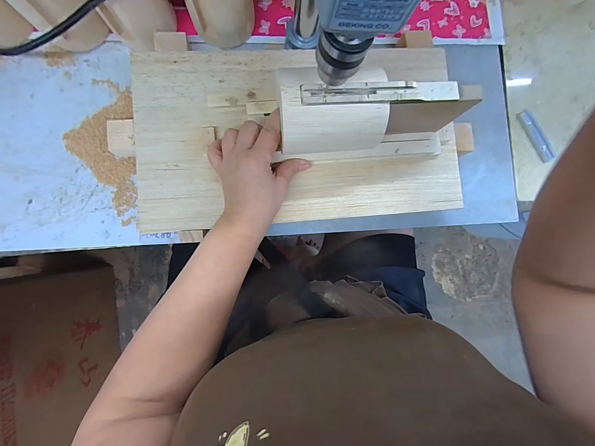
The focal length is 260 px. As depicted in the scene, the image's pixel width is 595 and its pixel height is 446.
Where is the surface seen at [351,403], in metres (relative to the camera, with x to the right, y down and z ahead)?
(0.030, 0.102, 0.148)

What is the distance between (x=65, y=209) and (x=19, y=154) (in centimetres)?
8.8

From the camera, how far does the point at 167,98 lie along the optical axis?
0.31m

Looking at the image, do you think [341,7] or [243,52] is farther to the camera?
[243,52]

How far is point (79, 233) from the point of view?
1.026 ft

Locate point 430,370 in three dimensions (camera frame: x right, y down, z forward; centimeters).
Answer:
(8.8, 9.7, 17.2)

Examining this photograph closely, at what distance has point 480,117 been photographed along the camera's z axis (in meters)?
0.38

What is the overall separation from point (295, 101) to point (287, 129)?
0.02 metres

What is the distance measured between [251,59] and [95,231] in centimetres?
27.9

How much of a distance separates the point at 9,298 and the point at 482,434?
1003 mm

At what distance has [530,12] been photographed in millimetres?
391

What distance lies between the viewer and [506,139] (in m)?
0.38

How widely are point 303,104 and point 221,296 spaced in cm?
18.9

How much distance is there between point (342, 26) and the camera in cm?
13.4

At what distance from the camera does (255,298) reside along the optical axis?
1.246 ft

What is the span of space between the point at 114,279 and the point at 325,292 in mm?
948

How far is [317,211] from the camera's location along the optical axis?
31.4 cm

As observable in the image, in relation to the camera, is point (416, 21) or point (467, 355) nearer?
point (467, 355)

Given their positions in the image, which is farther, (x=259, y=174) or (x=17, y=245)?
(x=17, y=245)

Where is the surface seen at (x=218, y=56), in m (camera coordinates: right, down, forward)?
(-0.094, -0.198, 0.312)

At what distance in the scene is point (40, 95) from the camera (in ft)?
1.05

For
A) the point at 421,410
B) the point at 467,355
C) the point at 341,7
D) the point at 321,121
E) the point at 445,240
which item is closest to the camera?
the point at 341,7

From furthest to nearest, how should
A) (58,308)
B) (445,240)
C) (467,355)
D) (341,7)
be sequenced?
(445,240)
(58,308)
(467,355)
(341,7)
